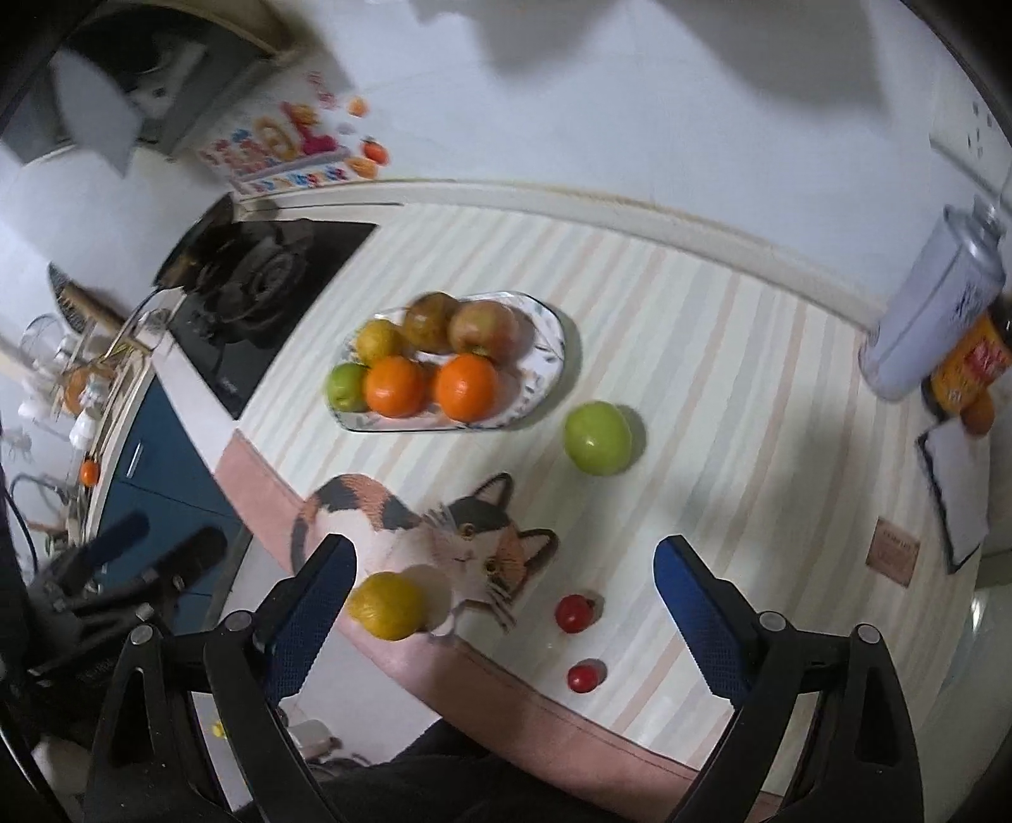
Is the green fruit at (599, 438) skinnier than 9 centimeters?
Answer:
Yes
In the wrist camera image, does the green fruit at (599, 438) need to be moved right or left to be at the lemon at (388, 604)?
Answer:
left
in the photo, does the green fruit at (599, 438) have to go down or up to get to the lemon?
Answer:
down
